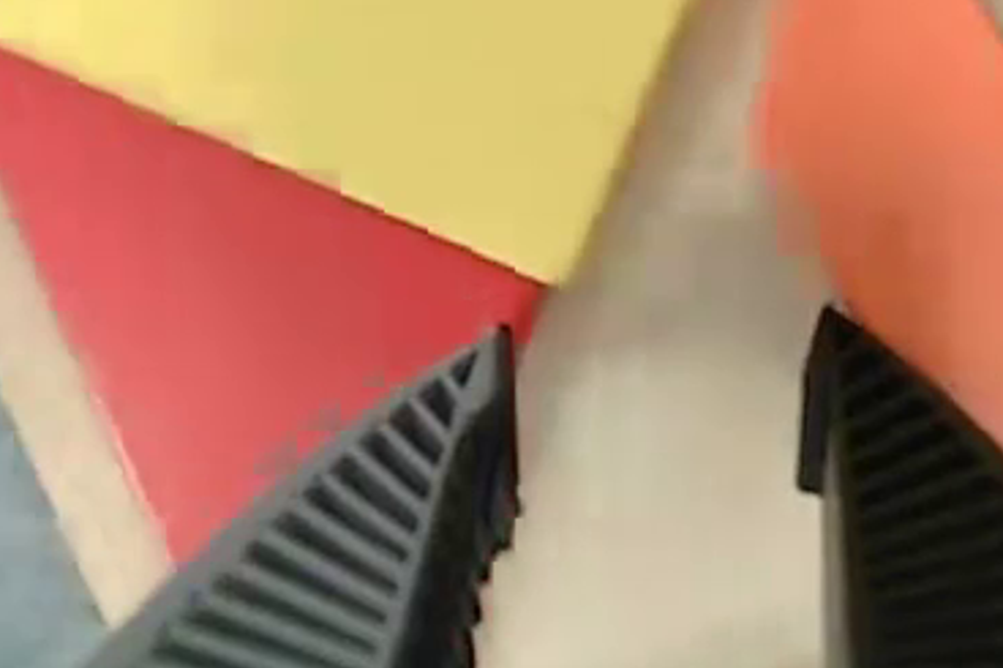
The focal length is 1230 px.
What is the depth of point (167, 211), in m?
0.13
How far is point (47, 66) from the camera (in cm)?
13.0
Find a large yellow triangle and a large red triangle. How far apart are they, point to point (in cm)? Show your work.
Large yellow triangle: at (423, 6), depth: about 12.4 cm
Large red triangle: at (238, 306), depth: about 13.3 cm
Difference across the image: about 3.8 cm
Depth difference = 13.3 - 12.4 = 0.9 cm
Straight-line distance = sqrt(difference across the image^2 + depth difference^2) = sqrt(3.8^2 + 0.9^2) = 3.9 cm
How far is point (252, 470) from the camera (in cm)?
13.5
